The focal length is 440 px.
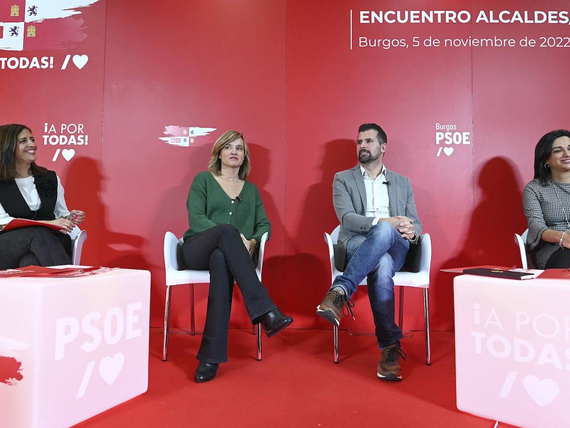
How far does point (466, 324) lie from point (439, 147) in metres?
1.84

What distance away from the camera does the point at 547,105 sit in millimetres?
3103

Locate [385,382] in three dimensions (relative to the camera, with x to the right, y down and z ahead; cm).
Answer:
(47, 78, 206)

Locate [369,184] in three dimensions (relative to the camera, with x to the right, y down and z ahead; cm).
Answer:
(55, -19, 284)

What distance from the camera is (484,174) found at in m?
3.12

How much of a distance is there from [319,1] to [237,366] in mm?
2569

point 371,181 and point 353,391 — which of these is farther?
point 371,181

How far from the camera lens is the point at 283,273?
3.19 m

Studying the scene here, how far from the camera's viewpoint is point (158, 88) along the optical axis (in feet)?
10.8

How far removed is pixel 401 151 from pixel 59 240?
2278 millimetres

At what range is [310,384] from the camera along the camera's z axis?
6.63 ft

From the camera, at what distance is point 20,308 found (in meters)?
1.41

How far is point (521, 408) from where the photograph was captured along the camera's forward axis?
1.46 metres

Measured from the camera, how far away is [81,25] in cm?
334

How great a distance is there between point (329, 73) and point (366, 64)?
0.88ft

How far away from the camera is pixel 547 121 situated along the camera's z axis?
122 inches

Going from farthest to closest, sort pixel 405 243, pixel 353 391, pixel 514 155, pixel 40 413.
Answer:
pixel 514 155, pixel 405 243, pixel 353 391, pixel 40 413

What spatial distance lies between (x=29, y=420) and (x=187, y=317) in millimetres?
1816

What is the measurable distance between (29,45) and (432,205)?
322cm

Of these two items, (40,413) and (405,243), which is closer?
(40,413)

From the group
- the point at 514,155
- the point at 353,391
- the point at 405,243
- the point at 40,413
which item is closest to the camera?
the point at 40,413

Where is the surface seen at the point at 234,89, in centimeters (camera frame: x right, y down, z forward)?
(-37, -91, 325)
